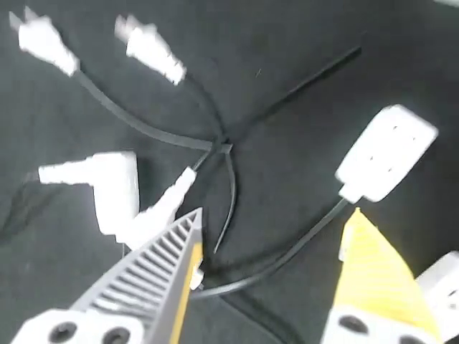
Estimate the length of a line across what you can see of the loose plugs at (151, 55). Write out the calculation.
True size ≈ 5.5 cm
Edges: (125, 18), (171, 82)
Apparent size = √((171 − 125)² + (82 − 18)²) = 79 px
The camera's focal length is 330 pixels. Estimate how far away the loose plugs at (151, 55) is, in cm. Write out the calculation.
Depth = focal length × true size / apparent size = 330 × 5.5 / 79 = 23.0 cm
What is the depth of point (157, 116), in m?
0.22
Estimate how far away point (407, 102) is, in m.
0.20
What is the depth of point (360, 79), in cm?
20.4
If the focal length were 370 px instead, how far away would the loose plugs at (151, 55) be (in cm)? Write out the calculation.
Depth = focal length × true size / apparent size = 370 × 5.5 / 79 = 25.8 cm
